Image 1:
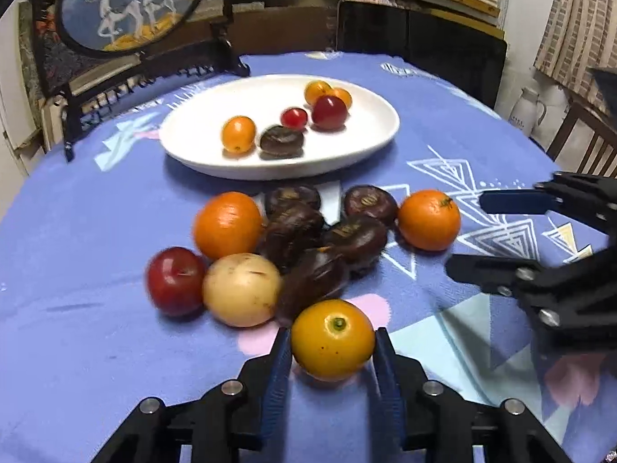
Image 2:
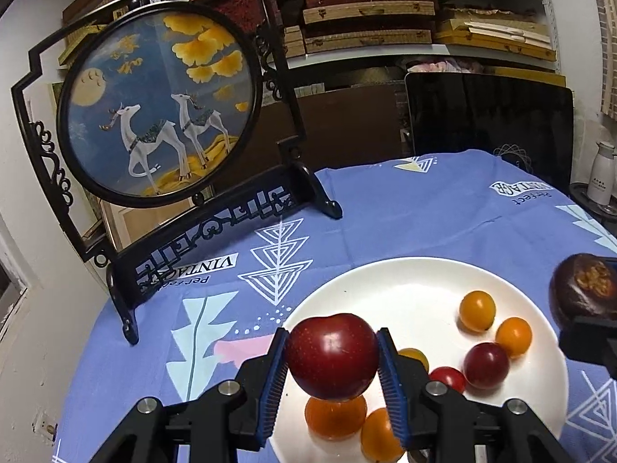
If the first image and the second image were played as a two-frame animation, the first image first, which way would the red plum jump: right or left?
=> right
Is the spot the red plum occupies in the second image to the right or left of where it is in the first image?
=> right
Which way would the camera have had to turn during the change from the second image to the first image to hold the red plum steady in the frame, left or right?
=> left
